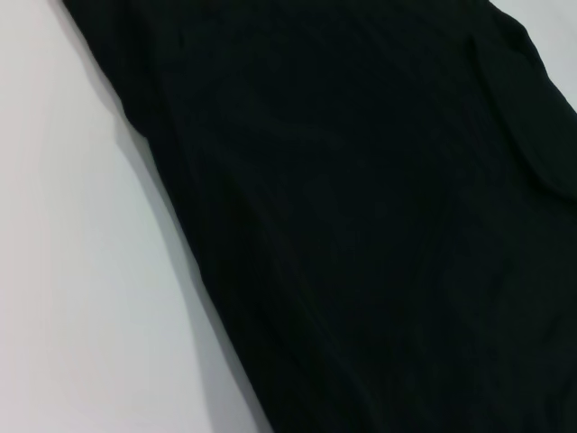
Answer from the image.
what is distance between the spot at pixel (x=233, y=175) and the spot at pixel (x=90, y=386)
Report lengths in centimeters. Answer: 11.3 centimeters.
I want to know how far the spot at pixel (x=90, y=386) is from the camera. Report lengths in centimeters. Answer: 18.8 centimeters.
camera to the spot at pixel (x=115, y=133) distance pls
Report lengths in centimeters. Answer: 25.1 centimeters.
Give the depth of the spot at pixel (x=233, y=175) relative to the camera. Report lengths in centimeters. Answer: 25.8 centimeters.
What depth does the camera see the spot at pixel (x=570, y=222) at, in centimeters? Answer: 41.1 centimeters.
Camera distance of the spot at pixel (x=222, y=95), in centimeters? Answer: 29.5 centimeters.
From where the camera stands, is the spot at pixel (x=64, y=382) or the spot at pixel (x=415, y=161) closer? Answer: The spot at pixel (x=64, y=382).
how far away is the spot at pixel (x=415, y=161) from the spot at pixel (x=222, y=95)
Report lengths in centimeters. Answer: 13.6 centimeters.
